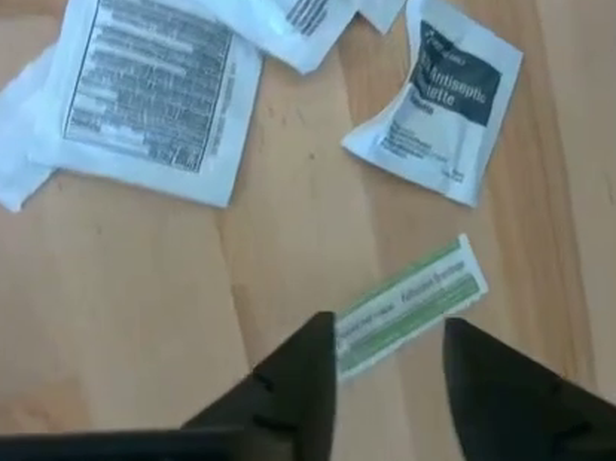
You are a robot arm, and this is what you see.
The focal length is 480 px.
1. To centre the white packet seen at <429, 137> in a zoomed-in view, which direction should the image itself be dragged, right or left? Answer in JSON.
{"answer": "left"}
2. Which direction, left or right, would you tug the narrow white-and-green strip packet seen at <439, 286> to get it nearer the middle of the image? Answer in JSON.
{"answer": "left"}
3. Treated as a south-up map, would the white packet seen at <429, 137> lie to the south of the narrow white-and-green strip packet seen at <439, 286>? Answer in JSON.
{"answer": "yes"}
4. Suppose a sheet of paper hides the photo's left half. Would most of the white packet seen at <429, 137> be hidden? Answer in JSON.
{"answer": "no"}
